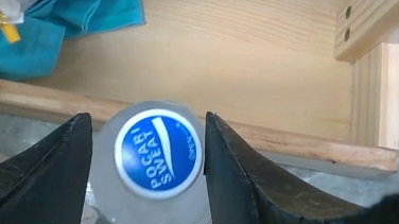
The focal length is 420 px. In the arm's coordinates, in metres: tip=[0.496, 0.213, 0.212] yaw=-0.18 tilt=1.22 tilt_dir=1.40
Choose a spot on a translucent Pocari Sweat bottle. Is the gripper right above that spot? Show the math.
Translucent Pocari Sweat bottle: pixel (159, 157)
Where the gripper would land: (145, 124)
Error right in the image ~ 0.005 m
Error up in the image ~ -0.014 m
Image right, in the arm's axes = (cos(yaw), sin(yaw)) = (cos(-0.18), sin(-0.18)) = (0.984, -0.179)
Image up, in the arm's axes = (-sin(yaw), cos(yaw)) = (0.179, 0.984)
Move = error right * image right + error up * image up = 0.005 * (0.984, -0.179) + (-0.014) * (0.179, 0.984) = (0.002, -0.015) m
Goal = tip + move = (0.496, 0.213) + (0.002, -0.015) = (0.498, 0.198) m
Distance to move = sqrt(0.002**2 + (-0.015)**2) = 0.015 m
Lined up (within 0.02 m)? 0.015 < 0.02, so yes
